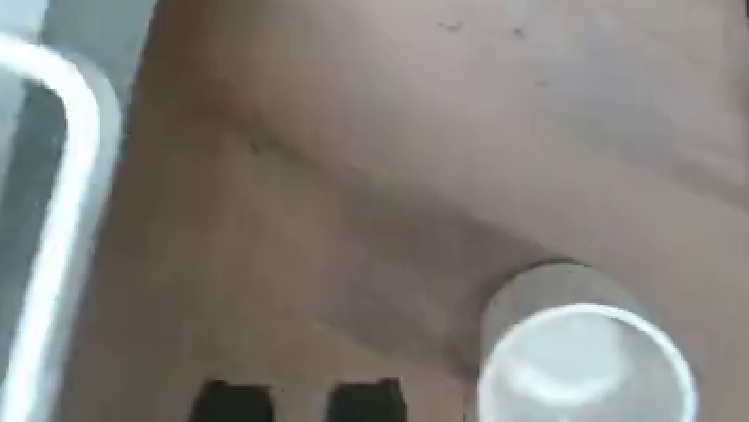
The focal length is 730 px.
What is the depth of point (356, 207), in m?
0.418
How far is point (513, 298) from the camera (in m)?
0.377
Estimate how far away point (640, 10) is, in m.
0.378
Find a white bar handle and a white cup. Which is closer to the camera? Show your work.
White bar handle: pixel (87, 99), depth ~ 16.0 cm
White cup: pixel (589, 402), depth ~ 40.6 cm
Comparison: 16.0 < 40.6
Closer: white bar handle
